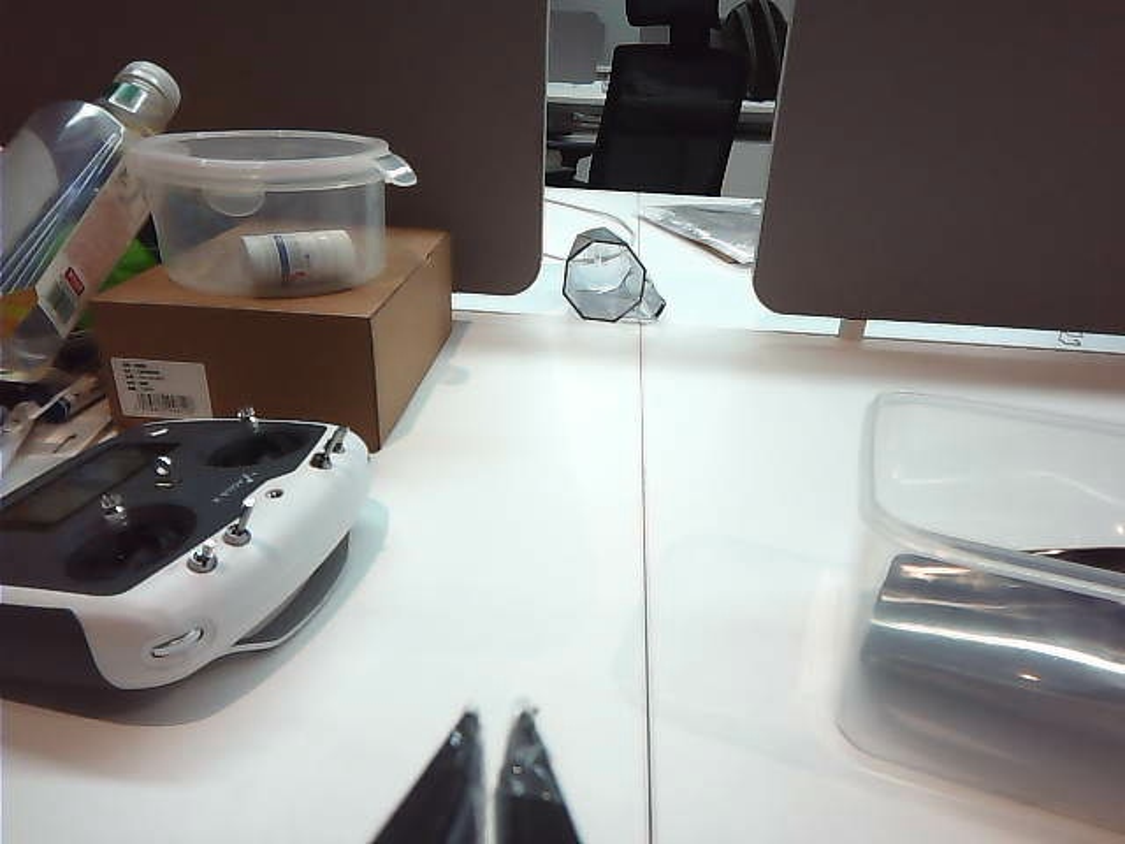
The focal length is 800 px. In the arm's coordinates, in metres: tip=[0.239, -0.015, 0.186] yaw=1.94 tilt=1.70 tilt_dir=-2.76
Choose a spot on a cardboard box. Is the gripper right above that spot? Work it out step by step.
Cardboard box: pixel (283, 336)
Spot straight below the gripper: below the image
Gap right in the image ≈ -0.164 m
Gap up in the image ≈ 0.382 m
Image right, in the arm's axes = (cos(yaw), sin(yaw)) = (cos(1.94), sin(1.94)) = (-0.361, 0.933)
Image up, in the arm's axes = (-sin(yaw), cos(yaw)) = (-0.933, -0.361)
Move = gap right × image right + gap up × image up = -0.164 × (-0.361, 0.933) + 0.382 × (-0.933, -0.361) = (-0.297, -0.291) m
New position = tip + move = (0.239, -0.015) + (-0.297, -0.291) = (-0.058, -0.306) m
Distance to move = √((-0.297)² + (-0.291)²) = 0.416 m
Lined up (within 0.02 m)? 0.416 ≥ 0.02, so no
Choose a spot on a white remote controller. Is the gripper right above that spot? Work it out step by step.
White remote controller: pixel (167, 554)
Spot straight below the gripper: below the image
Gap right in the image ≈ -0.142 m
Gap up in the image ≈ 0.188 m
Image right, in the arm's axes = (cos(yaw), sin(yaw)) = (cos(1.94), sin(1.94)) = (-0.361, 0.933)
Image up, in the arm's axes = (-sin(yaw), cos(yaw)) = (-0.933, -0.361)
Move = gap right × image right + gap up × image up = -0.142 × (-0.361, 0.933) + 0.188 × (-0.933, -0.361) = (-0.124, -0.200) m
New position = tip + move = (0.239, -0.015) + (-0.124, -0.200) = (0.115, -0.215) m
Distance to move = √((-0.124)² + (-0.200)²) = 0.235 m
Lined up (within 0.02 m)? 0.235 ≥ 0.02, so no
